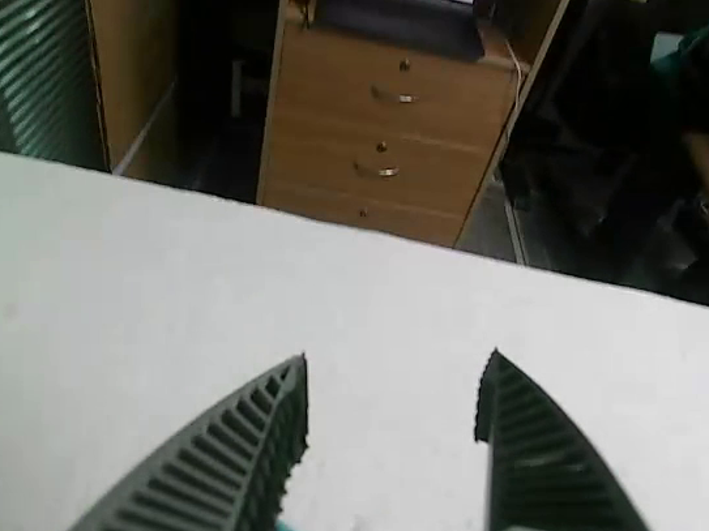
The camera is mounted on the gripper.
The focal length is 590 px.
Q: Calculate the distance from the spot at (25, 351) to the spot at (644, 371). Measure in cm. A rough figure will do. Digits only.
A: 41
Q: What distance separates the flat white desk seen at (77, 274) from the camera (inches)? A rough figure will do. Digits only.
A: 15
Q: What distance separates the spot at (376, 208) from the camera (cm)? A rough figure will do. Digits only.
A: 137
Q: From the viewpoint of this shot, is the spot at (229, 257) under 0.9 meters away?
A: Yes
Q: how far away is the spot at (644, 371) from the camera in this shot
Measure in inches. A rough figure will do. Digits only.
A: 17
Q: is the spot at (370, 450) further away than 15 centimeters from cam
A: Yes
